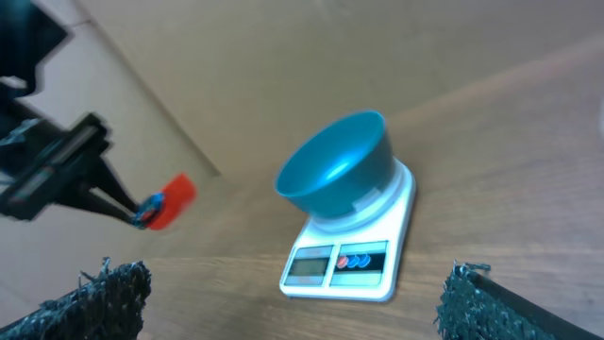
lateral gap from the jaws to the orange-red scoop = left by 11.8 cm
TCP lateral offset to the white scale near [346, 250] = right by 5.4 cm
remaining stroke from the fingertips to the white scale = 21.6 cm
